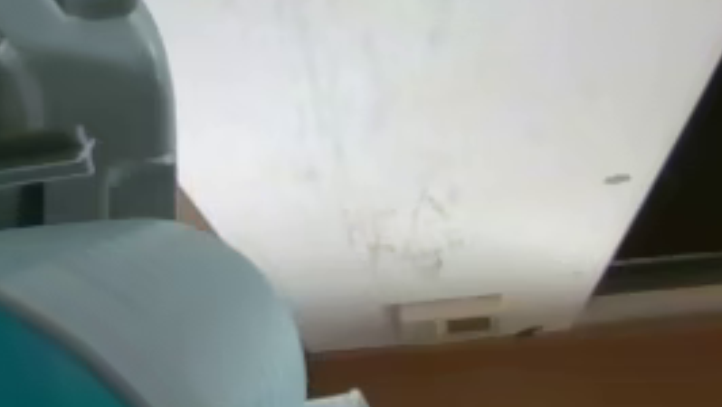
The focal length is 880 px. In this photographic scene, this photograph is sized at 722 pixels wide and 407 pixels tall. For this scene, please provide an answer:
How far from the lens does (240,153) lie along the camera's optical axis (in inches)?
24.25

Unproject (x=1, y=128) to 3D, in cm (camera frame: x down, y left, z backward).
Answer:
(-2.4, 11.4, -26.9)

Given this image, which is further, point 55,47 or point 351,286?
point 351,286

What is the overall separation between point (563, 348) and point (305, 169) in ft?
2.269

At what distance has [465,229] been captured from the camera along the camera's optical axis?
0.809m

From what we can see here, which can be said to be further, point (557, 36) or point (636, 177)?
point (636, 177)

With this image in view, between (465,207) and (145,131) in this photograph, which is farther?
(465,207)

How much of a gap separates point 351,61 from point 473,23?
0.073 metres

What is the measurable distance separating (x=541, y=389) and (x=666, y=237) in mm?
264

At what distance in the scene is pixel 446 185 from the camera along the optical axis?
0.709m

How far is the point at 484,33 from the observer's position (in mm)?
509

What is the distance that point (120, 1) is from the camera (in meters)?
0.252

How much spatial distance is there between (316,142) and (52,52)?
35.5cm

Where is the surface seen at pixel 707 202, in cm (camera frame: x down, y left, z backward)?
(-0.1, -36.9, -99.5)

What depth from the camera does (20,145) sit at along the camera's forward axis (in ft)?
0.702

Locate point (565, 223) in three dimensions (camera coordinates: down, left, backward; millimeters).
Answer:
(19, -182, -822)

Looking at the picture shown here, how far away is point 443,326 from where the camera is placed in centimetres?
114.3

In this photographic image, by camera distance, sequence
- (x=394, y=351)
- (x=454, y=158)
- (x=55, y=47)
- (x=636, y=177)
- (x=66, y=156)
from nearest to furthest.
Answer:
(x=66, y=156)
(x=55, y=47)
(x=454, y=158)
(x=636, y=177)
(x=394, y=351)

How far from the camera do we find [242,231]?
0.758 metres

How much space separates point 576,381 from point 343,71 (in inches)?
31.80

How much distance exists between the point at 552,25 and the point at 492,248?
1.266 feet

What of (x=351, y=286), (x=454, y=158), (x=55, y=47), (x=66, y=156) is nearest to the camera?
(x=66, y=156)

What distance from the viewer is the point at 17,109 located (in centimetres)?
27.0
